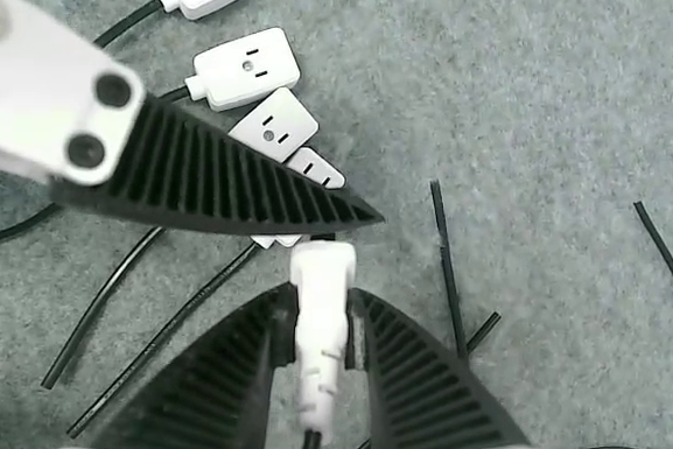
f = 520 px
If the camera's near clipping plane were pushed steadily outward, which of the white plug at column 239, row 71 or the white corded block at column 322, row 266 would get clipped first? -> The white corded block.
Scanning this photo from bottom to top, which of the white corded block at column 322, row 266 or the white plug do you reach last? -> The white plug.
